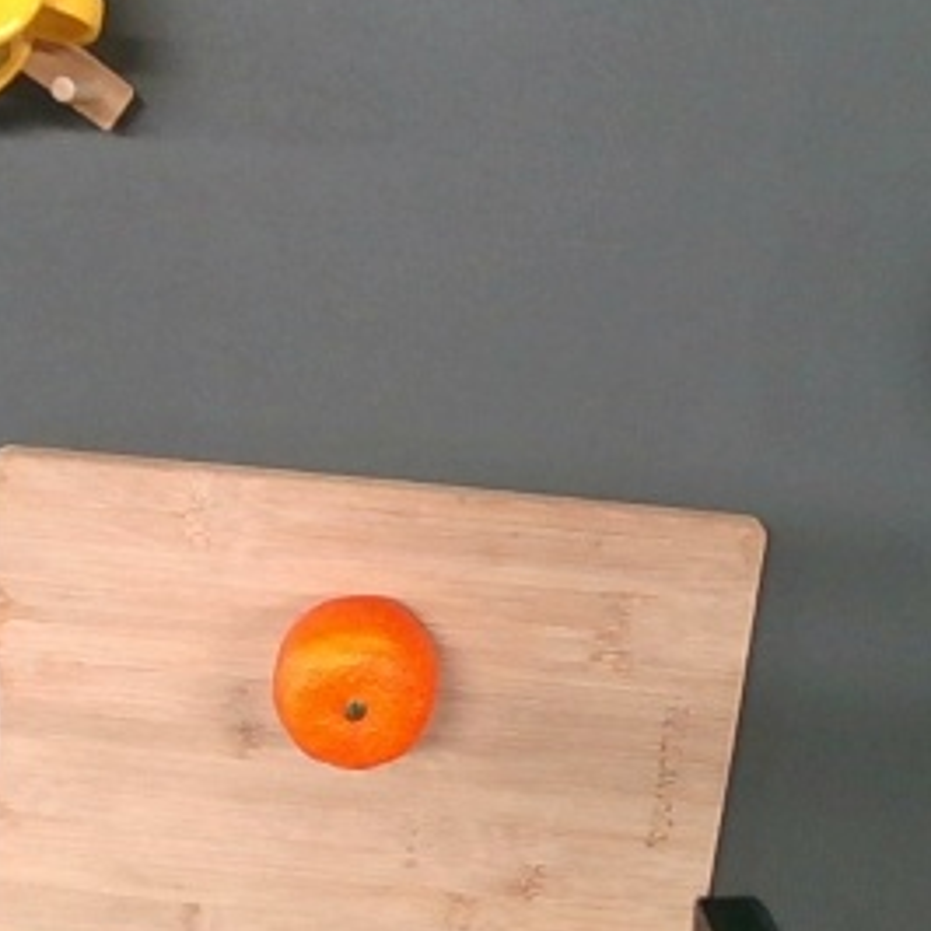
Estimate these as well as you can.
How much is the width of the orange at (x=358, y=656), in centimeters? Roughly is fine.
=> 6 cm
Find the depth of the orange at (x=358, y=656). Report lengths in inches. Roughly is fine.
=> 21 in
